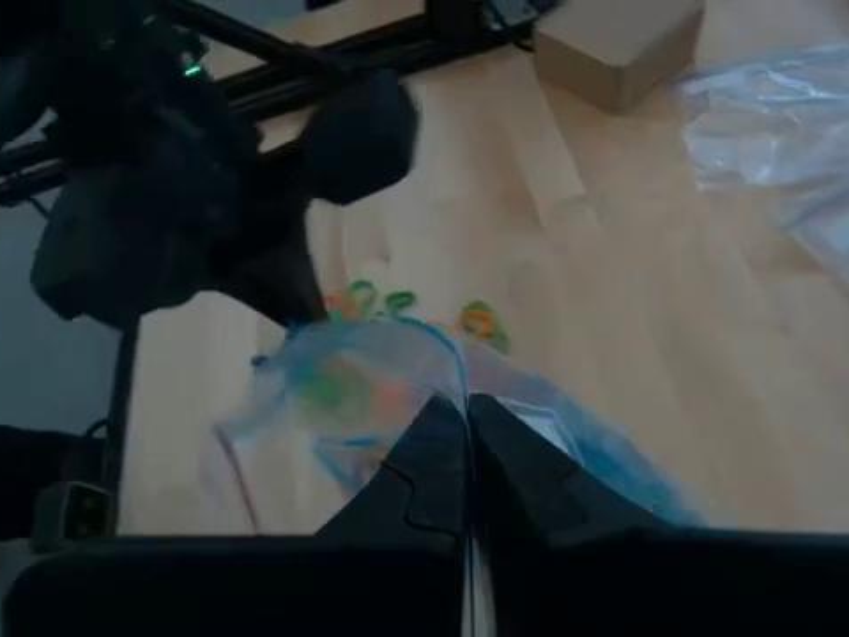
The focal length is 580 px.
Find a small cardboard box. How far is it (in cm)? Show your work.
Location: (616, 45)
Opposite edges: (535, 56), (692, 56)
Apparent span = 692 - 535 = 157 px
Real span ~ 14.0 cm
Distance = focal length * real span / apparent span = 580 * 14.0 / 157 = 51.7 cm
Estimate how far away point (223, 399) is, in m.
0.468
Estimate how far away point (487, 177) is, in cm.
51.7
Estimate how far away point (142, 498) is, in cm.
44.1
